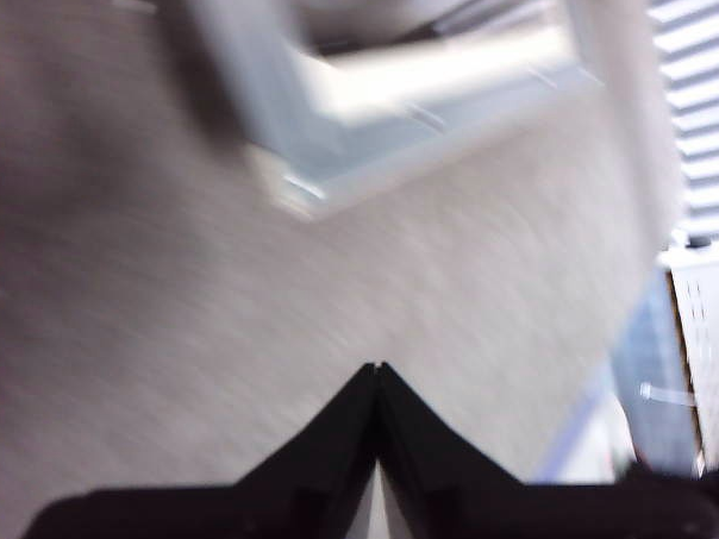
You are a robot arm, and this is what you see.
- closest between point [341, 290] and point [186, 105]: point [186, 105]
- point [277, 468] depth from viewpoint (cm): 8.4
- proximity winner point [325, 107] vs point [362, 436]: point [362, 436]
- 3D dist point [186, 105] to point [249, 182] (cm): 3.5
